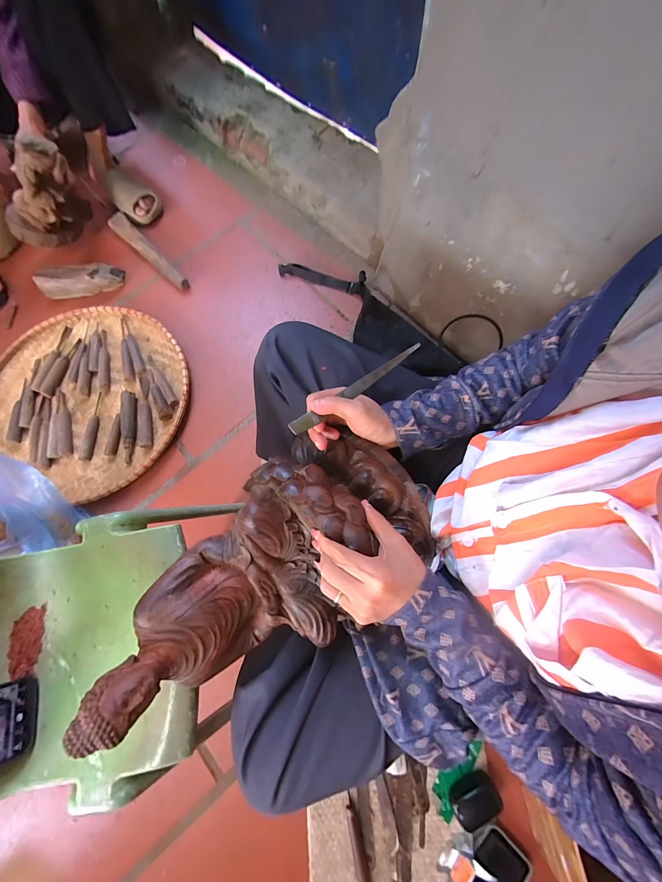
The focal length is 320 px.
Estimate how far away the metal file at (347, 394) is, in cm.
37.2
